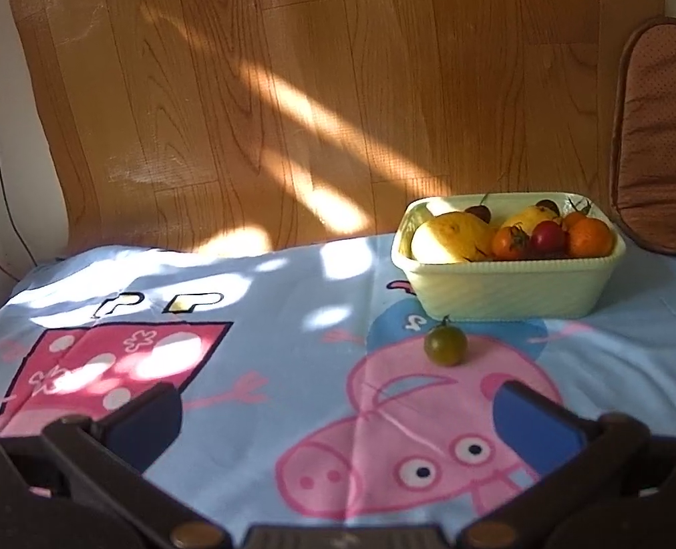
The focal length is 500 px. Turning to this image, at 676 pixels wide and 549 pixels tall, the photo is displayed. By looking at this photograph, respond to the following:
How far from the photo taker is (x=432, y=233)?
37.1 cm

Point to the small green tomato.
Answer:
[444, 342]

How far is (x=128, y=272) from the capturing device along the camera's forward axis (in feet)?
1.718

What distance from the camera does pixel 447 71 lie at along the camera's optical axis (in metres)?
0.479

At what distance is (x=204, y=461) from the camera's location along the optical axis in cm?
26.7

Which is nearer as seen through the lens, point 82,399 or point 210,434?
point 210,434

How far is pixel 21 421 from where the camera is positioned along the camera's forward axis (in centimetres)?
31.1

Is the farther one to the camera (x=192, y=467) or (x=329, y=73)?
(x=329, y=73)

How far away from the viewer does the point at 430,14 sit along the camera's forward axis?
17.60 inches

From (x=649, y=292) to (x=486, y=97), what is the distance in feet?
0.877

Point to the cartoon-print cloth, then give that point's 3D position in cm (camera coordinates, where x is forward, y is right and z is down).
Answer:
(305, 319), at (39.8, -2.6, 3.6)

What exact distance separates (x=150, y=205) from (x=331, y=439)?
0.442 metres

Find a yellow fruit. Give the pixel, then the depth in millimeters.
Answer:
[449, 238], 363 millimeters

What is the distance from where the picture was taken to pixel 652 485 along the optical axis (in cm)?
7.4

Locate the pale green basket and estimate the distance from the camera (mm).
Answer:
(510,290), 331 mm

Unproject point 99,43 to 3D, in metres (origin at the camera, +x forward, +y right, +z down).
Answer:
(0.497, -0.284, -0.274)

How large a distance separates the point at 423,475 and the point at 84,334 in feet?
1.122

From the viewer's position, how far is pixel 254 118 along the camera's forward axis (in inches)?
21.16

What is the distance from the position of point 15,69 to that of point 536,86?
650 millimetres

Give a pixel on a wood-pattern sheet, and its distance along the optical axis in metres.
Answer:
(332,33), 0.476 metres

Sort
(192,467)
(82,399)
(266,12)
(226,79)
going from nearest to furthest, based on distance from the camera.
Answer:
(192,467) → (82,399) → (266,12) → (226,79)

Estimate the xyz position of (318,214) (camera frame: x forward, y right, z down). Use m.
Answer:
(0.578, -0.022, -0.070)
